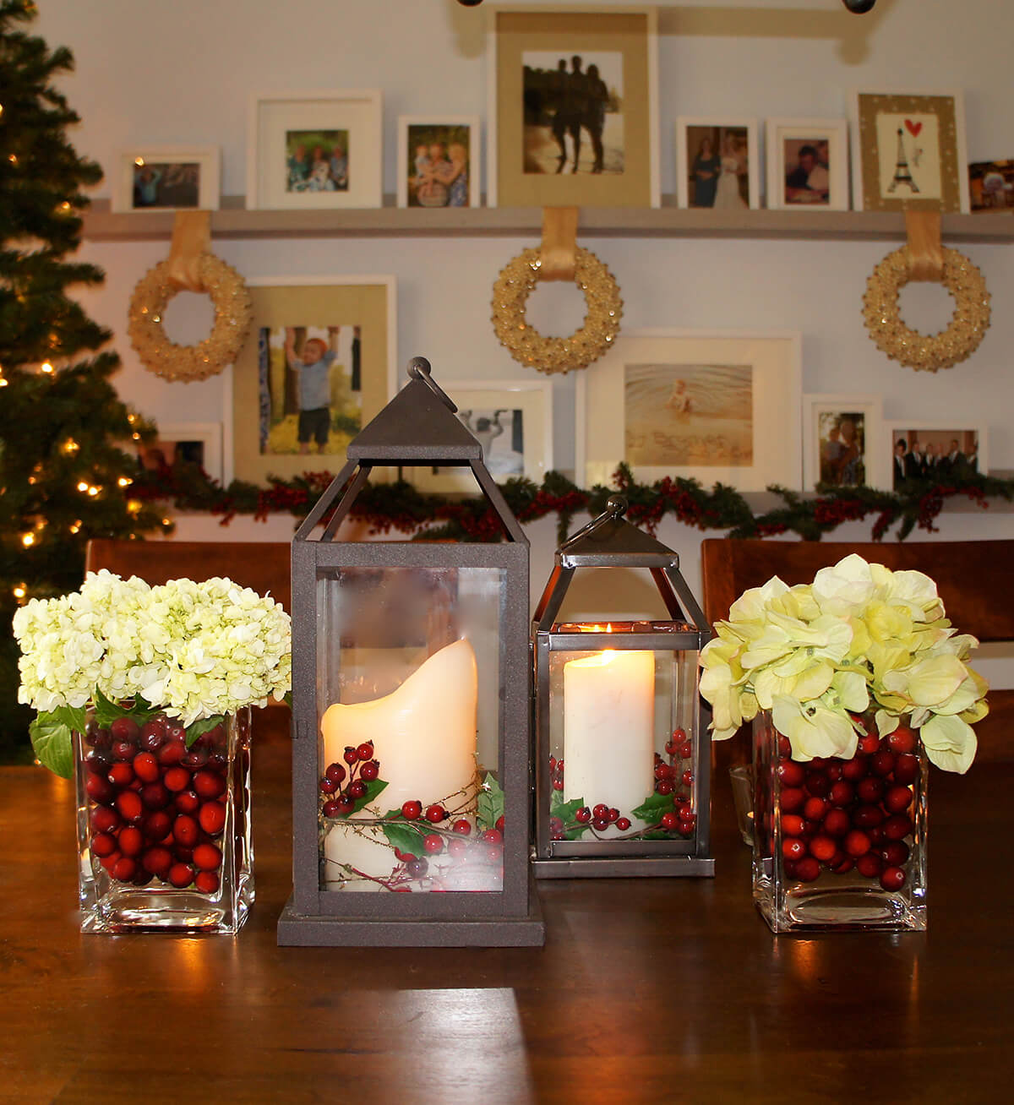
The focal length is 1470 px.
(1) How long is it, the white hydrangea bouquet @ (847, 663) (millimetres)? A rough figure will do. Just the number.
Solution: 168
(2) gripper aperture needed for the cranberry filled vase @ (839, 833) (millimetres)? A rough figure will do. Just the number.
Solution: 104
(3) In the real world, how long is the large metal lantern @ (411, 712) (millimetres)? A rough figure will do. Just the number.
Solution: 347
